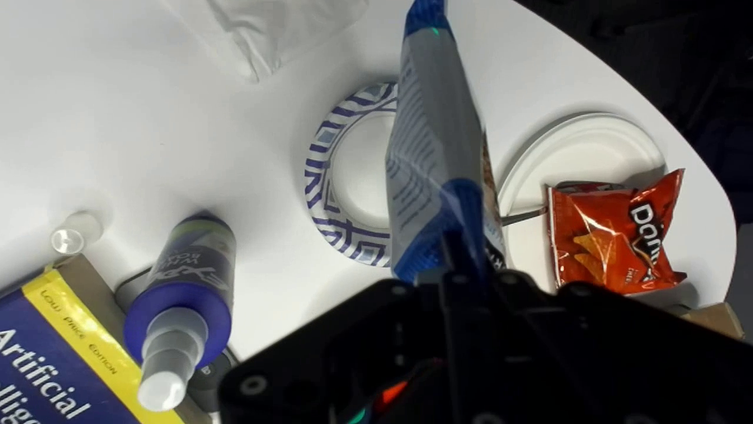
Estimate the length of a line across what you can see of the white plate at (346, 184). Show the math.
True span ≈ 12.6 cm
Opposite edges: (345, 255), (352, 94)
Apparent span = sqrt((352 - 345)^2 + (255 - 94)^2) = 161 px
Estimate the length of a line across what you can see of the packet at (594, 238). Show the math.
True span ≈ 11.2 cm
Opposite edges: (552, 244), (667, 229)
Apparent span = sqrt((667 - 552)^2 + (244 - 229)^2) = 116 px
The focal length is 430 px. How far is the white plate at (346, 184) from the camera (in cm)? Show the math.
Distance from the camera = focal length * true span / apparent span = 430 * 12.6 / 161 = 33.7 cm
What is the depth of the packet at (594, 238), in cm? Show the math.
Distance from the camera = focal length * true span / apparent span = 430 * 11.2 / 116 = 41.5 cm
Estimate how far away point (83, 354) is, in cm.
29.6
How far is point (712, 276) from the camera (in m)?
0.55
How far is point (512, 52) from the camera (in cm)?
38.7
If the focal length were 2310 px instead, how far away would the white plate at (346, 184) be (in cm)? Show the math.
Distance from the camera = focal length * true span / apparent span = 2310 * 12.6 / 161 = 180.8 cm
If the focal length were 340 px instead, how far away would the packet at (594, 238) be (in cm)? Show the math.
Distance from the camera = focal length * true span / apparent span = 340 * 11.2 / 116 = 32.8 cm
